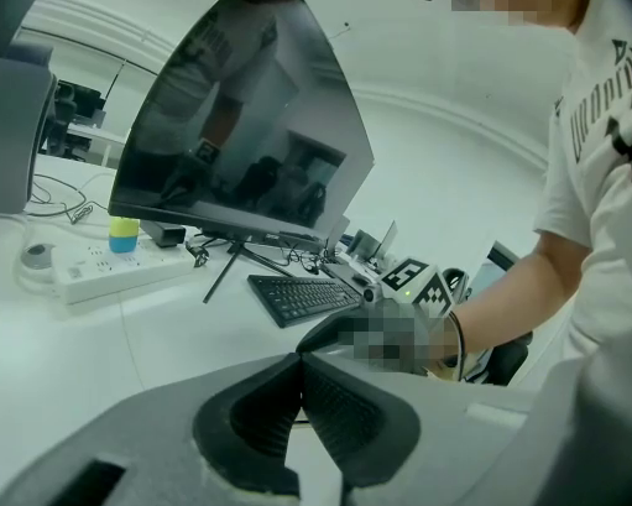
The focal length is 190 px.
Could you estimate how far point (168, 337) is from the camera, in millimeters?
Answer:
174 mm.
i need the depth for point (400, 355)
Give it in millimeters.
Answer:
199 mm.
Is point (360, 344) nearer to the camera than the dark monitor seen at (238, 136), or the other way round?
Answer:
Point (360, 344).
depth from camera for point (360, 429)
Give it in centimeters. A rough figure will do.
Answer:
5 cm.
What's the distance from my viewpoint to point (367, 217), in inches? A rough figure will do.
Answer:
98 in.
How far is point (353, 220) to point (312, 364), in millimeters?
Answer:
2593 mm.
